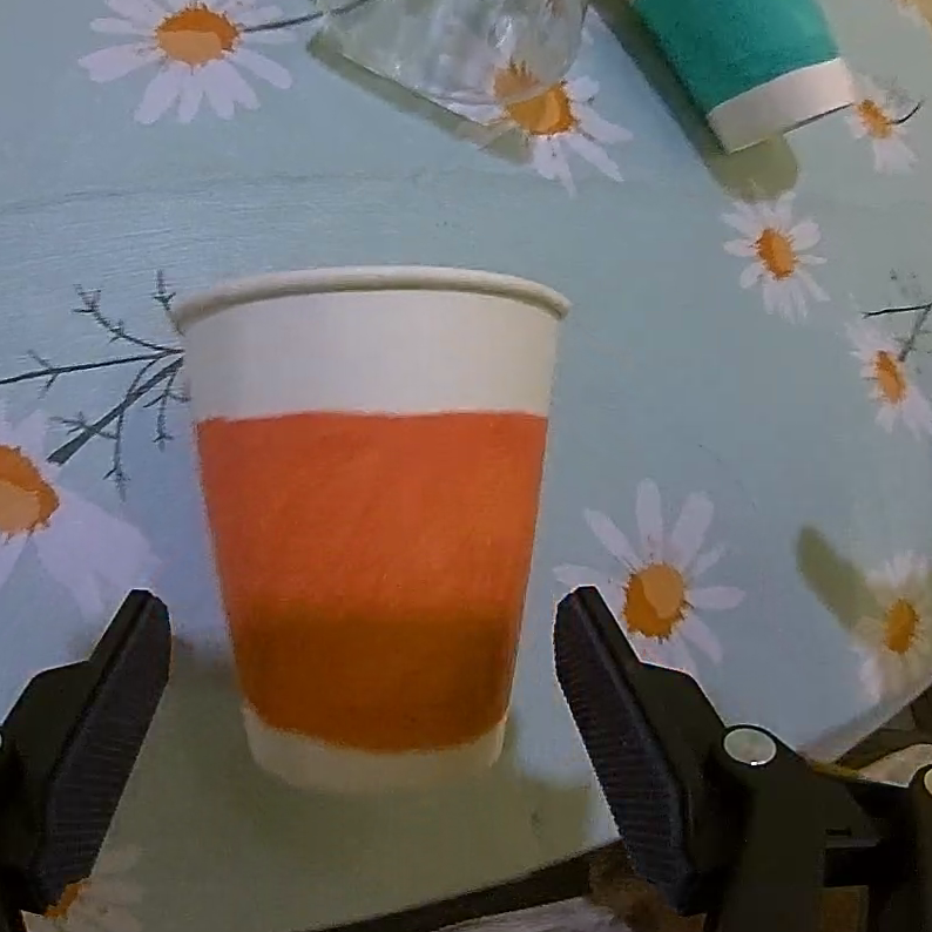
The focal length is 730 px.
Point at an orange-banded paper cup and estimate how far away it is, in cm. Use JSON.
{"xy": [366, 405], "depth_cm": 11.3}
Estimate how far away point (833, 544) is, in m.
0.22
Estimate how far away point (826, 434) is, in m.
0.22
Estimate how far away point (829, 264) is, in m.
0.24
